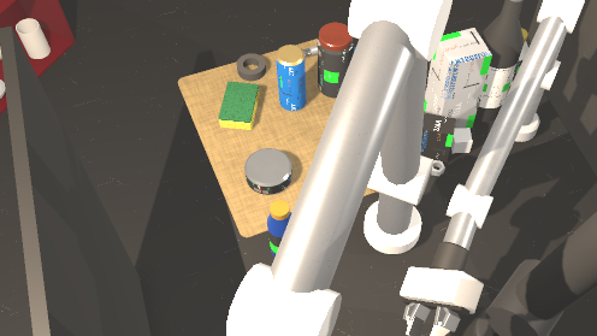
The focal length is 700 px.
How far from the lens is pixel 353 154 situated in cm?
64.6

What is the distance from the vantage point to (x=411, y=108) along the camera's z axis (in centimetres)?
83.0

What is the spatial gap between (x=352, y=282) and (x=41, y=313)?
49.2 cm

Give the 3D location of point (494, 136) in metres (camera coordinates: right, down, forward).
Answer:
(0.298, -0.048, 1.049)

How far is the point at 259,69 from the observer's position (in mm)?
1436

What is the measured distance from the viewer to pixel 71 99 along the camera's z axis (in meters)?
2.32

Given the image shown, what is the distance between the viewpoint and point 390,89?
2.166 ft

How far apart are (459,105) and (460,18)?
1306 mm

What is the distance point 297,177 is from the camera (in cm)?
130.4

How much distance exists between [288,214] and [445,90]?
0.37 m

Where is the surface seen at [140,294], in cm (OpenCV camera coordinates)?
(-41.1, 33.1, 186.4)

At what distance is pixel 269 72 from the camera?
1456mm

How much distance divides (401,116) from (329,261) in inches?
10.63

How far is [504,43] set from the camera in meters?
1.21
